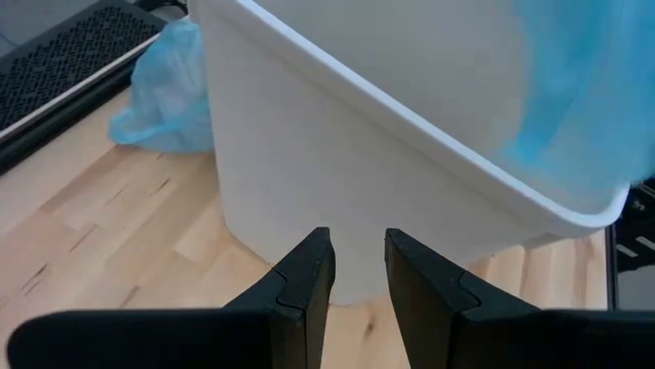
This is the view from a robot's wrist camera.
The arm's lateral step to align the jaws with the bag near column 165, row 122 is 19.8 cm left.
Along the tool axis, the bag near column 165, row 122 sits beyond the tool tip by 27.9 cm.
